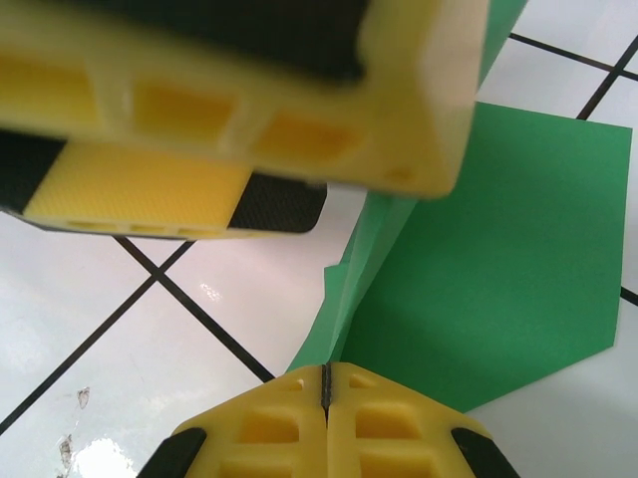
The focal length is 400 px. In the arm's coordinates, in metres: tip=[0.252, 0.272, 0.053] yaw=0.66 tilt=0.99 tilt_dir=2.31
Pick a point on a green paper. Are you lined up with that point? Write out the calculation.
Green paper: at (492, 294)
Where the gripper would land if lowered straight down: (345, 411)
Gap right in the picture ≈ 0.055 m
Gap up in the picture ≈ 0.036 m
Picture right, in the arm's axes = (cos(yaw), sin(yaw)) = (cos(0.66), sin(0.66)) = (0.790, 0.613)
Picture up, in the arm's axes = (-sin(yaw), cos(yaw)) = (-0.613, 0.790)
Move = gap right · picture right + gap up · picture up = 0.055 · (0.790, 0.613) + 0.036 · (-0.613, 0.790) = (0.021, 0.062) m
Target = tip + move = (0.252, 0.272) + (0.021, 0.062) = (0.273, 0.334) m
Distance to move = √(0.021² + 0.062²) = 0.065 m
Lined up (within 0.02 m)? 0.065 ≥ 0.02, so no
